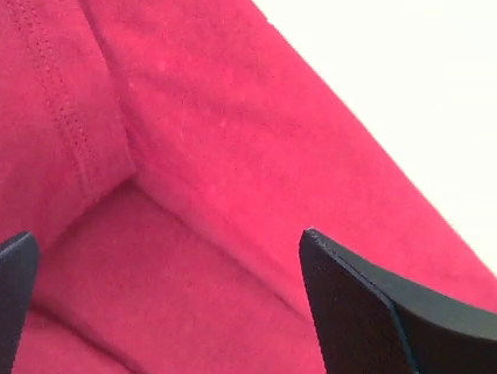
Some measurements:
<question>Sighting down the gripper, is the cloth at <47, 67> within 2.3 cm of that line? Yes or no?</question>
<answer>No.</answer>
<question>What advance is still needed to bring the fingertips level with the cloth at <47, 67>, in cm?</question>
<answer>Around 6.9 cm.</answer>
